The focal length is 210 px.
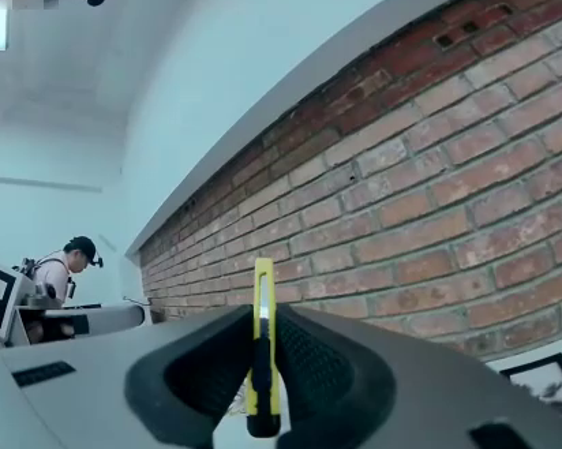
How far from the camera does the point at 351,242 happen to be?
451 mm

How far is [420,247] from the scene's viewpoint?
1.158ft

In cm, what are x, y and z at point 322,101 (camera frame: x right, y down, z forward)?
(11.5, -32.6, 48.7)

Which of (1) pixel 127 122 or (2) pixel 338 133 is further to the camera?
(1) pixel 127 122

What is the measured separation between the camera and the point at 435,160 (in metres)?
0.330

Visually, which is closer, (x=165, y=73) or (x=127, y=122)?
(x=165, y=73)

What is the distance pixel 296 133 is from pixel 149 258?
153.5 cm

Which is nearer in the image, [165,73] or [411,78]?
[411,78]

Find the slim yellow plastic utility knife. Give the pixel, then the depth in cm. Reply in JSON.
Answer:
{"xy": [261, 340], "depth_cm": 10.5}

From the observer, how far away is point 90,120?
5.500ft

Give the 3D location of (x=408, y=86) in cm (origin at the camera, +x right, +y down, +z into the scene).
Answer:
(28.0, -29.0, 34.7)

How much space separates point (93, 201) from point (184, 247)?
1.510 metres

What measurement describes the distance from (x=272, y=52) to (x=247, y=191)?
425 mm

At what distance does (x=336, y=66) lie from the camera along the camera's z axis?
15.31 inches

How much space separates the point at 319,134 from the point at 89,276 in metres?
2.114

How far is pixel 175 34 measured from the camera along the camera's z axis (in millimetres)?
1016

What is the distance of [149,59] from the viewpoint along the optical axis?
1.408 meters

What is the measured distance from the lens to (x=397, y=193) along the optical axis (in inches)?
15.05
